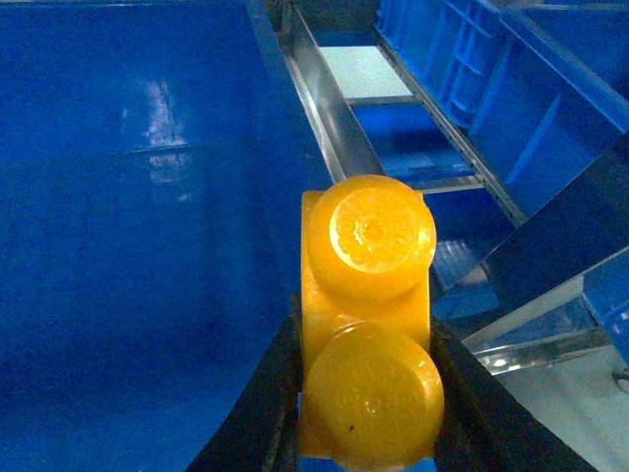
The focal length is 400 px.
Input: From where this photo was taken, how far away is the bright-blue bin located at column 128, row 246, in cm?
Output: 39.5 centimetres
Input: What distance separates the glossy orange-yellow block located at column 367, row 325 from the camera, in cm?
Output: 8.5 centimetres
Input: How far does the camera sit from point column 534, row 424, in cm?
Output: 6.5 centimetres
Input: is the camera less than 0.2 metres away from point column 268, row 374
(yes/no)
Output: yes
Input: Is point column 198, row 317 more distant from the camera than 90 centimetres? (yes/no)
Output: no
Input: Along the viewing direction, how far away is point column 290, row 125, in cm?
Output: 27.3 centimetres
